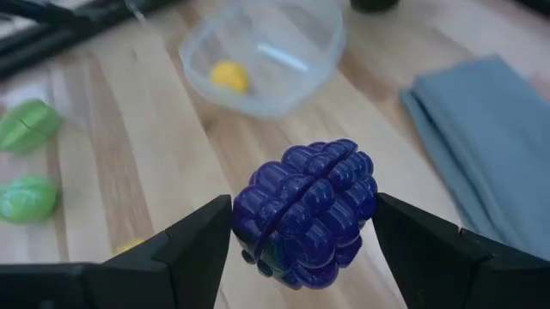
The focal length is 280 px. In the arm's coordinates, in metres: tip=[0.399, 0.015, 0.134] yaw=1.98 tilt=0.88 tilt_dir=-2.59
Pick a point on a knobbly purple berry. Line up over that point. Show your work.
Knobbly purple berry: pixel (306, 213)
Spot straight below the gripper: (303, 203)
Offset right in the picture ≈ 0.002 m
Offset up in the picture ≈ -0.008 m
Picture right, in the arm's axes = (cos(yaw), sin(yaw)) = (cos(1.98), sin(1.98)) = (-0.398, 0.917)
Picture up, in the arm's axes = (-sin(yaw), cos(yaw)) = (-0.917, -0.398)
Move = offset right × picture right + offset up × picture up = 0.002 × (-0.398, 0.917) + (-0.008) × (-0.917, -0.398) = (0.007, 0.005) m
Goal = tip + move = (0.399, 0.015) + (0.007, 0.005) = (0.406, 0.020) m
Length of the move = √(0.007² + 0.005²) = 0.009 m
Lined up to begin with (within 0.02 m)? 0.009 < 0.02, so yes
